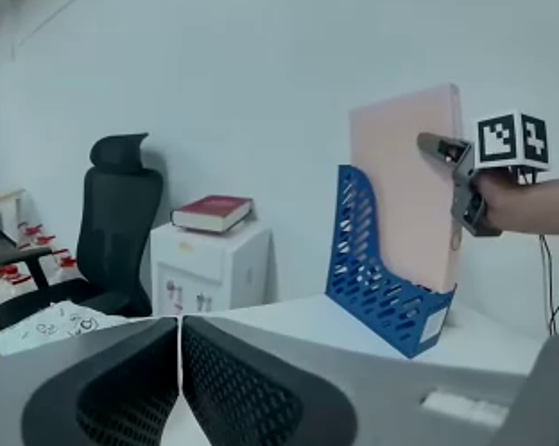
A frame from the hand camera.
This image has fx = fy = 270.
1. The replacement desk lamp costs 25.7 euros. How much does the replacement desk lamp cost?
25.7 euros
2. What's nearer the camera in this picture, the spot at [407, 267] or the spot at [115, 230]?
The spot at [407, 267]
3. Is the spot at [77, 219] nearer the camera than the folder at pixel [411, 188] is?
Nope
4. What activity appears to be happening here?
Handling a file at a desktop holder
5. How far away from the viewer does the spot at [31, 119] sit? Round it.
148 cm
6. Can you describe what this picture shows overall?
A hand-held gripper reaches in from the right and holds a pale, flat box-like file at a perforated holder on a white table. Behind it are an office chair and a small white cabinet with a book on top, against a plain wall. The dark jaws of another gripper are visible at the bottom edge.
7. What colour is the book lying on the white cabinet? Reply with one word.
Red
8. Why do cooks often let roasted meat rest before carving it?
Resting helps the meat hold on to its juices when it is cut.
